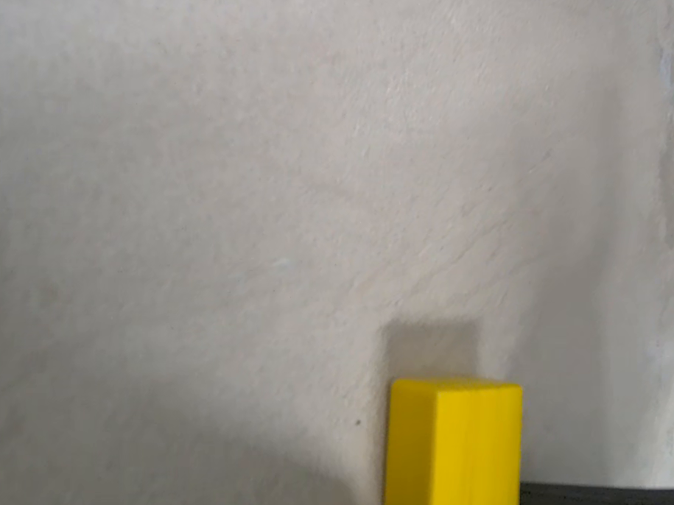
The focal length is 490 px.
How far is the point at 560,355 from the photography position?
13.3 centimetres

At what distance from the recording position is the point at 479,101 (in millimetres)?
118

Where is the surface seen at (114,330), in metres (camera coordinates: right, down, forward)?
(-0.030, 0.010, 0.070)

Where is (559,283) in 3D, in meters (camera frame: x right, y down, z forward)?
(0.063, 0.008, 0.135)

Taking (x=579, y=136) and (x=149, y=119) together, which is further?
(x=579, y=136)

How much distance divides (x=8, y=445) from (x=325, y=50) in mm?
74

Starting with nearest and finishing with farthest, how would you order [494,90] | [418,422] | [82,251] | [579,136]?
[82,251], [418,422], [494,90], [579,136]

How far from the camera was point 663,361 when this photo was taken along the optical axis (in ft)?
0.580

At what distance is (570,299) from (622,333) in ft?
0.121

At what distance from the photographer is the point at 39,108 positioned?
0.221ft

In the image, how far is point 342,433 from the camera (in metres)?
0.090

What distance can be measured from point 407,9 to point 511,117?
39 millimetres

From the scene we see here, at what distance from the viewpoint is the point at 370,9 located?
99 millimetres

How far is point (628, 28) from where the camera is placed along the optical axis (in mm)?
174

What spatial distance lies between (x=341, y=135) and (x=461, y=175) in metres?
0.034

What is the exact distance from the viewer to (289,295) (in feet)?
0.280

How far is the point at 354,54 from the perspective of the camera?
0.096m

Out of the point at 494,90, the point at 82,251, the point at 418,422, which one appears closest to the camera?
the point at 82,251

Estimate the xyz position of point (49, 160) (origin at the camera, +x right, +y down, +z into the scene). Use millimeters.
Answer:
(-36, -11, 67)

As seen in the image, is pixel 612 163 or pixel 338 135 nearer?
pixel 338 135

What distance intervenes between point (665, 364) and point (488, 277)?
11.4 cm

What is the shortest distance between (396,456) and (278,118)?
6.2cm
